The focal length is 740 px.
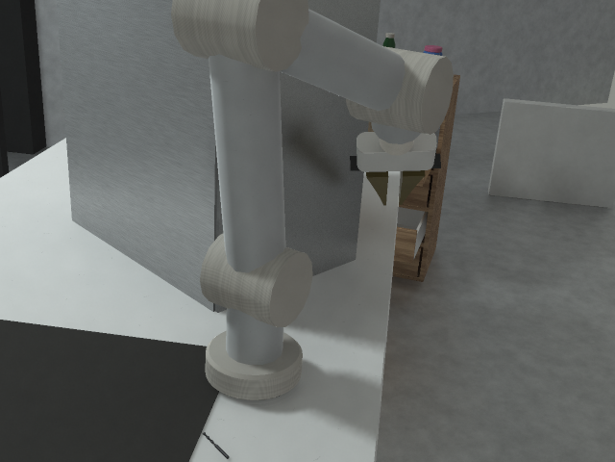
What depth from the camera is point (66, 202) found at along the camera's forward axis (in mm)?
1384

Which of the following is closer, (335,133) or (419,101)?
(419,101)

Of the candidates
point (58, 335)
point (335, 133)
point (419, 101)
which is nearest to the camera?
point (419, 101)

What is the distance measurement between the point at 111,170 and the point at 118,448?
1.691ft

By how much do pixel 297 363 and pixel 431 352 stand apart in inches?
52.73

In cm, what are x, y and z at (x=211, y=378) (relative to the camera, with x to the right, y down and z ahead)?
(-11.3, 17.4, 87.2)

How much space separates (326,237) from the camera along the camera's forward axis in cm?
115.8

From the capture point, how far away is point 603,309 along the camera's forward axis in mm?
2458

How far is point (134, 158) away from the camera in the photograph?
110.4 centimetres

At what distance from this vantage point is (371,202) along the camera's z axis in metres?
1.481

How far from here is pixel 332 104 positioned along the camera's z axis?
1068mm

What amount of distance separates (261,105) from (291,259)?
18.2cm

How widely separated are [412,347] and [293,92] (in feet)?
4.320

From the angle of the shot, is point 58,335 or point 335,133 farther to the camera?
point 335,133

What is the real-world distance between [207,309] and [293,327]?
129 millimetres

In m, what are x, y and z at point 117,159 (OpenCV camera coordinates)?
(-0.292, -0.110, 1.140)

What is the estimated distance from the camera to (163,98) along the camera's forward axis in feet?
3.311

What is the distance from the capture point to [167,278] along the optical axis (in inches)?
43.94

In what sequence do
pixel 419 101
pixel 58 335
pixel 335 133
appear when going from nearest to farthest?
pixel 419 101 → pixel 58 335 → pixel 335 133

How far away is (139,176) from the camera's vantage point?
3.623 feet

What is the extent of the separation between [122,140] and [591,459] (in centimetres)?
133.7

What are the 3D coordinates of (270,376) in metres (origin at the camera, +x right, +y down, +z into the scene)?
(-0.042, 0.167, 0.850)
